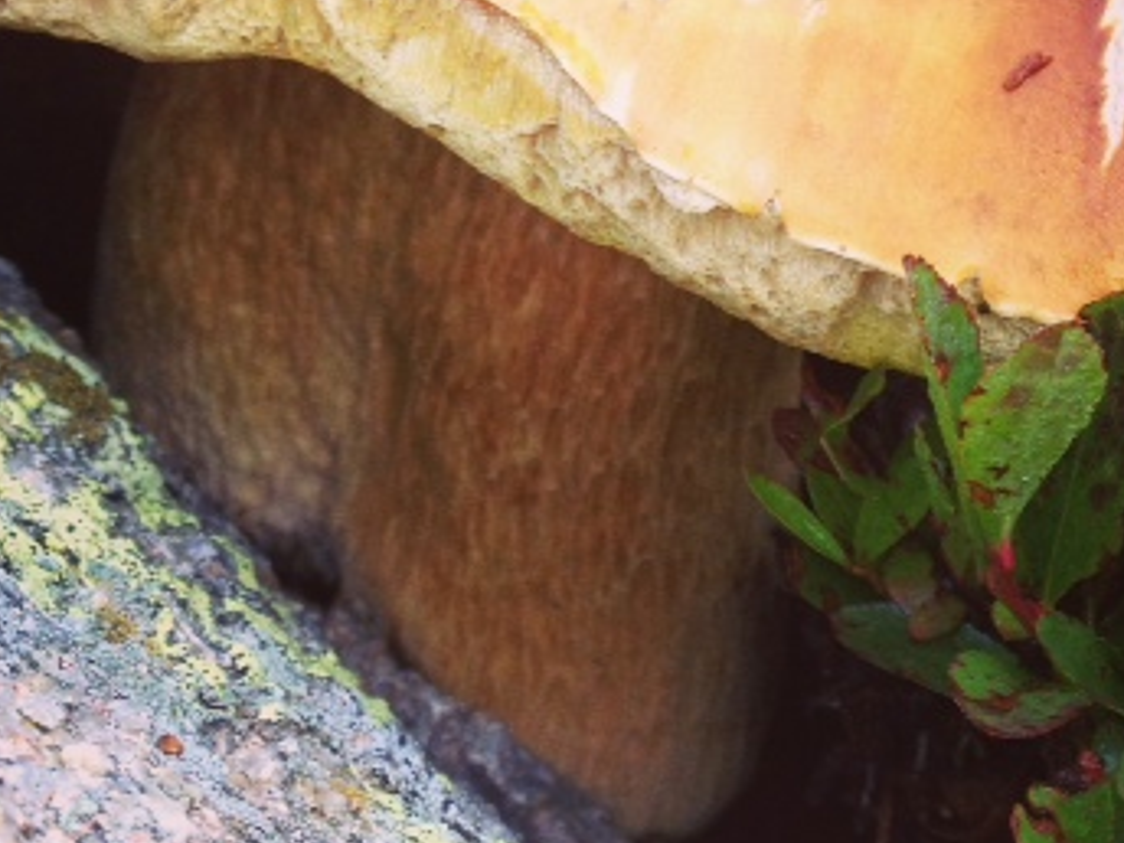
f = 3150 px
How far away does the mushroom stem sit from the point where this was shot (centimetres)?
30 cm, roughly.

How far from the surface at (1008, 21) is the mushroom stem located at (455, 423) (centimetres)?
Around 9 cm.

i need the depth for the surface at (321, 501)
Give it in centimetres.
Its depth is about 31 cm.

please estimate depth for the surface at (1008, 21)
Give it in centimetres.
24 cm or so.

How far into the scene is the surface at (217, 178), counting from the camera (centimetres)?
Close to 31 cm.

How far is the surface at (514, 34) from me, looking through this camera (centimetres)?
About 23 cm.

